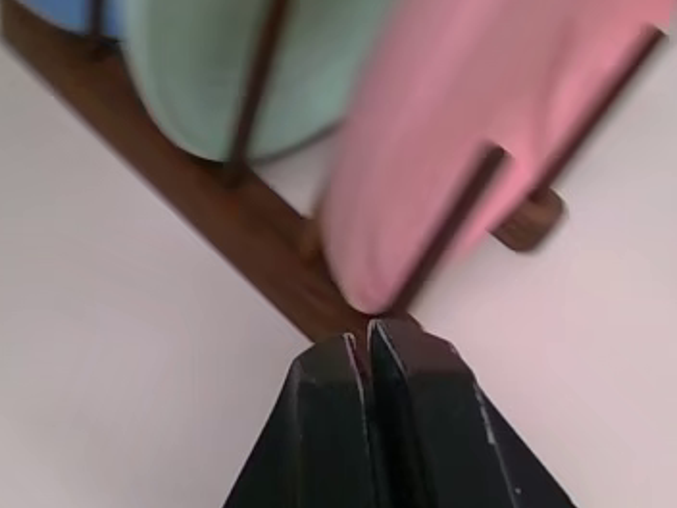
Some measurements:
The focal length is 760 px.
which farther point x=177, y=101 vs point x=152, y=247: Point x=152, y=247.
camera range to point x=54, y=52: 27.8 centimetres.
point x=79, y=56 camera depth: 28.0 centimetres.
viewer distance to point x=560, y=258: 31.5 centimetres.
